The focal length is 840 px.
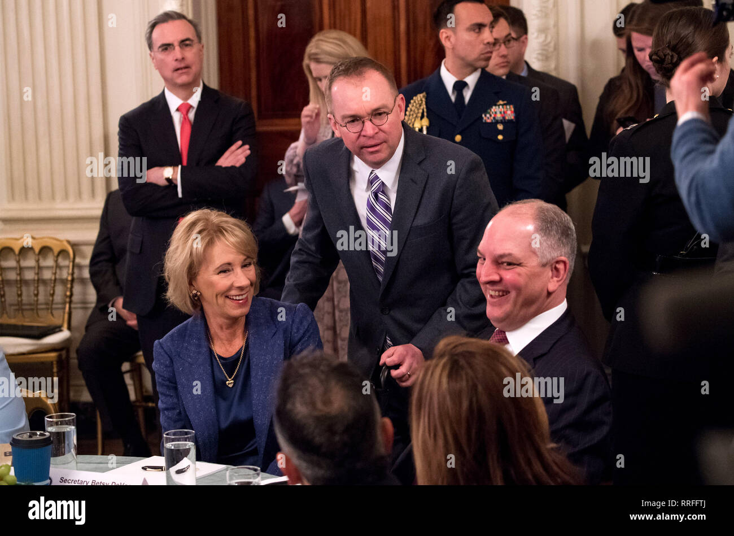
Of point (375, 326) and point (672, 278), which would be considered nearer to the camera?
point (672, 278)

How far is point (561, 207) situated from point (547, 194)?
0.69 ft

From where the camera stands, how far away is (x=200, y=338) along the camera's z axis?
2.36 m

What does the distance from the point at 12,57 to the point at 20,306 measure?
4.23 ft

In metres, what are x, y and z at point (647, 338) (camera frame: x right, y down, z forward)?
(0.75, 0.19, 2.25)

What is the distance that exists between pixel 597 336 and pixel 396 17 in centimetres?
188

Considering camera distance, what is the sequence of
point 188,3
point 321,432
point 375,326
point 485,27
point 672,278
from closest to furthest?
point 321,432 → point 672,278 → point 375,326 → point 485,27 → point 188,3

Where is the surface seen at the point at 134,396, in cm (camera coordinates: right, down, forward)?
(-121, 66, 437)

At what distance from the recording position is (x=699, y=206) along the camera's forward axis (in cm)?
143

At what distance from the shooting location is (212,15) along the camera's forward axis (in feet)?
14.4

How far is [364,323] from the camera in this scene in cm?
263

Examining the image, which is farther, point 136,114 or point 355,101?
point 136,114

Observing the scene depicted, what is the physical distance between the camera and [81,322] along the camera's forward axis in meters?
4.40

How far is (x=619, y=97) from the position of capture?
130 inches

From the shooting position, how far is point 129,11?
4.28 metres

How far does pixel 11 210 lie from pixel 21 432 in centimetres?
267

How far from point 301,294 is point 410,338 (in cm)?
37

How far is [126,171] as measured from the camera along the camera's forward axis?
3402 millimetres

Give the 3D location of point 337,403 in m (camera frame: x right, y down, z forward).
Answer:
(-0.05, 0.23, 1.42)

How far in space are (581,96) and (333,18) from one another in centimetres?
132

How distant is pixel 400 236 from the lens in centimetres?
247

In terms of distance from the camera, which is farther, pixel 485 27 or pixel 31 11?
pixel 31 11

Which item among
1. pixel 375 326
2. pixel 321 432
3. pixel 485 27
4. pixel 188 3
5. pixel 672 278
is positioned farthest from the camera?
pixel 188 3
